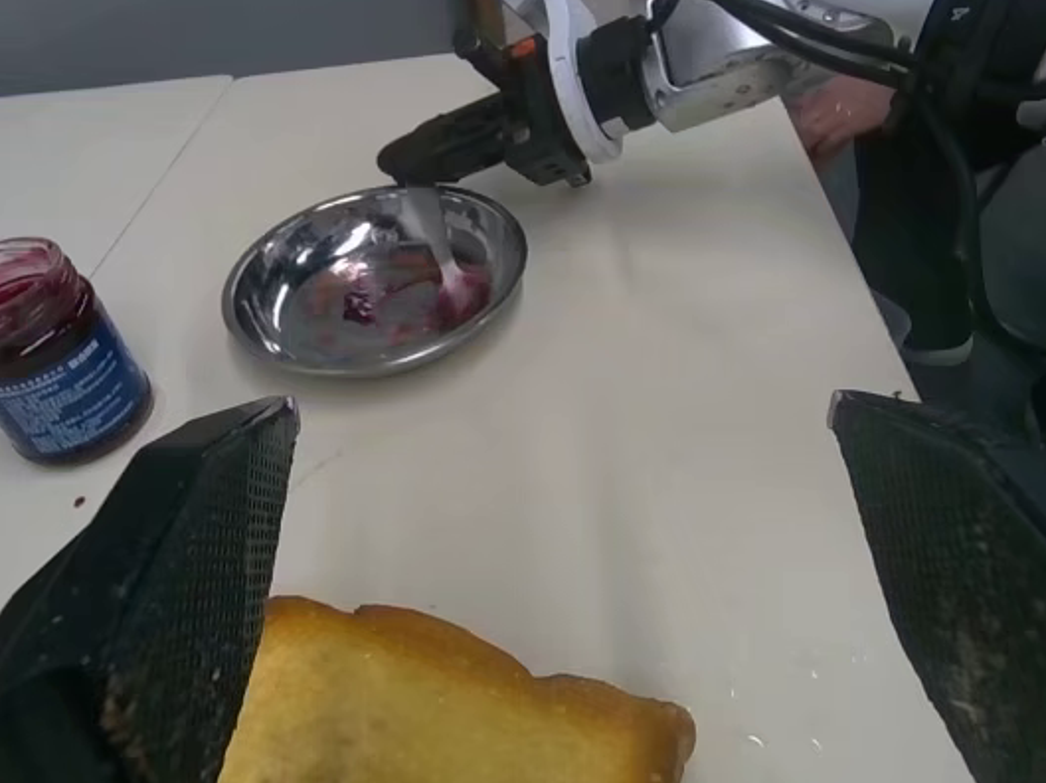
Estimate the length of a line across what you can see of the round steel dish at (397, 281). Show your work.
Actual size ≈ 13.5 cm
Edges: (228, 281), (521, 281)
Size in the image = 521 − 228 = 293 px
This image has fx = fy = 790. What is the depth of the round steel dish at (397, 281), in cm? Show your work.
Depth = focal length × actual size ÷ size in the image = 790 × 13.5 ÷ 293 = 36.4 cm
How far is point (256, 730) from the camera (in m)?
0.211
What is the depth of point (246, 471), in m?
0.083
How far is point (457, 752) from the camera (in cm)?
19.8
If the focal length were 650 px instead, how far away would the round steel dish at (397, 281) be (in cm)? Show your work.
Depth = focal length × actual size ÷ size in the image = 650 × 13.5 ÷ 293 = 29.9 cm
